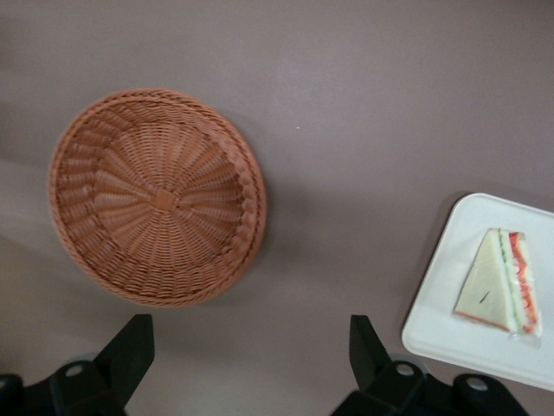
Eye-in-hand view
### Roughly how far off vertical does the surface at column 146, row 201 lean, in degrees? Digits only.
89

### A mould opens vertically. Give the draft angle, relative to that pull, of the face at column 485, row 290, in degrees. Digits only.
2

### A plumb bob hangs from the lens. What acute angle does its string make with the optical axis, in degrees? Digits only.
13

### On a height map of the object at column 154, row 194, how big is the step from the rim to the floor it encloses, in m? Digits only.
0.043

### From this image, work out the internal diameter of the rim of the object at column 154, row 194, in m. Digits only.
0.274

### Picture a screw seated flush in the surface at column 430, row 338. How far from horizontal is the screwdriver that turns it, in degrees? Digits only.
88

